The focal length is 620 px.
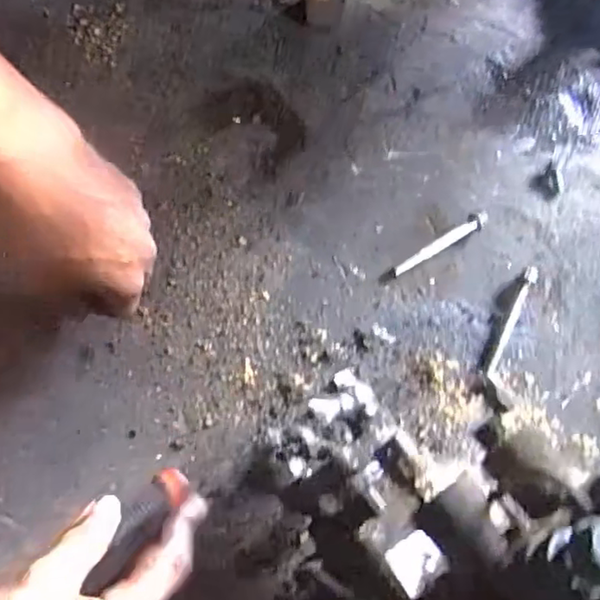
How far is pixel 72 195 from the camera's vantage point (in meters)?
0.336

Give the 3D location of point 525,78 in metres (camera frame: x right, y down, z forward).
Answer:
(0.207, -0.204, 0.568)

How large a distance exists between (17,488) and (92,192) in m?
0.226

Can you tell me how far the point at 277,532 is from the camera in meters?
0.436

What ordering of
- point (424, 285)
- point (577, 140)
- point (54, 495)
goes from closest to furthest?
point (54, 495) < point (424, 285) < point (577, 140)

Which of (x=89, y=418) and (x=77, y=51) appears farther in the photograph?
(x=77, y=51)

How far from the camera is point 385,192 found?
1.753 ft

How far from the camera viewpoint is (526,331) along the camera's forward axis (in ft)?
1.609

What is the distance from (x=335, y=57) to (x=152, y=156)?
0.194 m

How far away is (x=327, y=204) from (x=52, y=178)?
0.254m

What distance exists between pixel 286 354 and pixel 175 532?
0.170 meters

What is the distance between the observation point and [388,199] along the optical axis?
0.533 m

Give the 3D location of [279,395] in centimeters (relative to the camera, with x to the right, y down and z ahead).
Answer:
(-1.5, 7.2, 46.5)

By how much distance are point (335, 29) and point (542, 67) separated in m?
0.195

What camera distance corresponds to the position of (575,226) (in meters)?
0.520

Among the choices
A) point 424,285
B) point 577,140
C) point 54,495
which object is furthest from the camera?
point 577,140

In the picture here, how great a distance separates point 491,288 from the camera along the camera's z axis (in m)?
0.499

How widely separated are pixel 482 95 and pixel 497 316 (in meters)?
0.212

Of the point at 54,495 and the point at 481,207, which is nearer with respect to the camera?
the point at 54,495

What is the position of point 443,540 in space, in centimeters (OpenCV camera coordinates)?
(6.0, 10.2, 26.1)

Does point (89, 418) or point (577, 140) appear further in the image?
point (577, 140)

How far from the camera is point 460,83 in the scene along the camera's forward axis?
0.565 m

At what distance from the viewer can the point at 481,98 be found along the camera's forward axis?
1.844 feet
